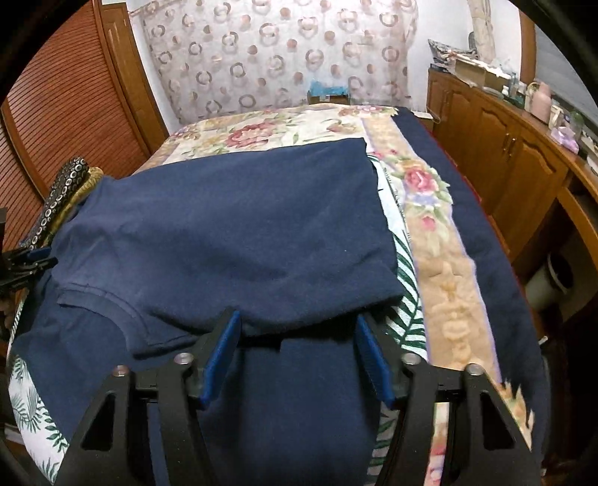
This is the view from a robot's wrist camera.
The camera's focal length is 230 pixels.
The bed at [283, 123] is it farther from camera than the surface at [369, 61]? Answer yes or no.
Answer:
no
Give me the difference in range between the surface at [129, 97] and the surface at [484, 283], the first being farther. (Unit: centimetres) Roughly is fine. Spell it out.
Answer:
thirty-six centimetres
Work out how far the surface at [221, 362] is from the camera's viewpoint. (Unit: centimetres) Roughly is fine. Spell it out.
Answer:
eight centimetres
